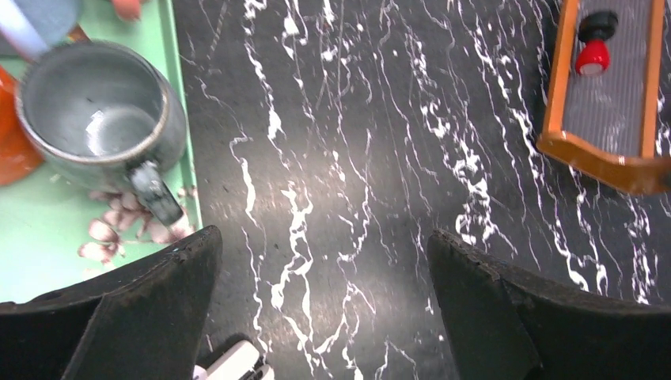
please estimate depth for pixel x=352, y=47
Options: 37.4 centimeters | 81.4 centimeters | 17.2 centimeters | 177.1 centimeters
37.4 centimeters
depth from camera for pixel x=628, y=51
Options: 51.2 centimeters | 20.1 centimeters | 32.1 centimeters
51.2 centimeters
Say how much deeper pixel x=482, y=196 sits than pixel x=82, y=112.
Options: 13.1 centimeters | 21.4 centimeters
13.1 centimeters
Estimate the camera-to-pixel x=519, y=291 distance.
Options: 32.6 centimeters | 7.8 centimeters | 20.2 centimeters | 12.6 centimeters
7.8 centimeters
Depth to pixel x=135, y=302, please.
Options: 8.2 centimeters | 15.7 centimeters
8.2 centimeters
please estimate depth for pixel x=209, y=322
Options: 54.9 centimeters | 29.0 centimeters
29.0 centimeters
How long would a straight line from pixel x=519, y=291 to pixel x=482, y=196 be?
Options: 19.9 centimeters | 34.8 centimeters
34.8 centimeters
